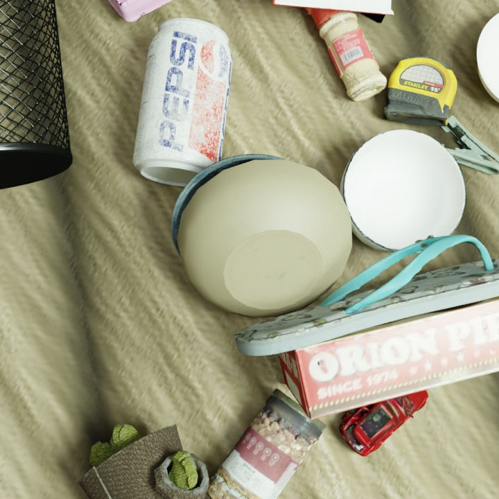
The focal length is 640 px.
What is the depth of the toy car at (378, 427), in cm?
58.0
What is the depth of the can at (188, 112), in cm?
58.1
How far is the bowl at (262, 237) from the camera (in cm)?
53.5
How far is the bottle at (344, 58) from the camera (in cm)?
62.3
